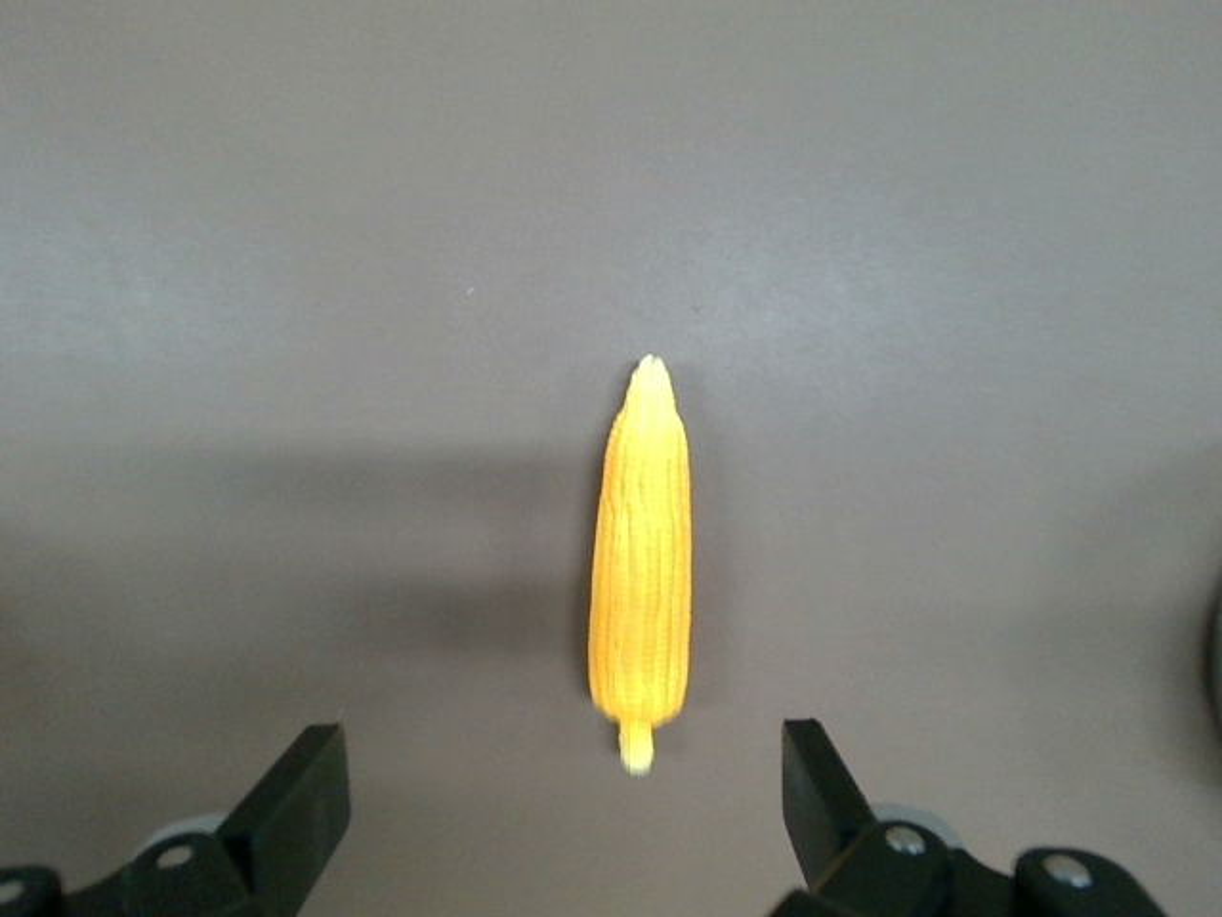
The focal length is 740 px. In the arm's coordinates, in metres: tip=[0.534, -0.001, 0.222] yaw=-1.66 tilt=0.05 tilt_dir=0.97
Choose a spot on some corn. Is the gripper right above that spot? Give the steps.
Corn: pixel (644, 545)
Spot straight below the gripper: (604, 554)
Gap right in the picture ≈ 0.019 m
Gap up in the picture ≈ 0.006 m
Picture right, in the arm's axes = (cos(yaw), sin(yaw)) = (cos(-1.66), sin(-1.66)) = (-0.089, -0.996)
Picture up, in the arm's axes = (-sin(yaw), cos(yaw)) = (0.996, -0.089)
Move = gap right · picture right + gap up · picture up = 0.019 · (-0.089, -0.996) + 0.006 · (0.996, -0.089) = (0.004, -0.019) m
New position = tip + move = (0.534, -0.001) + (0.004, -0.019) = (0.538, -0.020) m
Distance to move = √(0.004² + (-0.019)²) = 0.019 m
Lined up (within 0.02 m)? 0.019 < 0.02, so yes
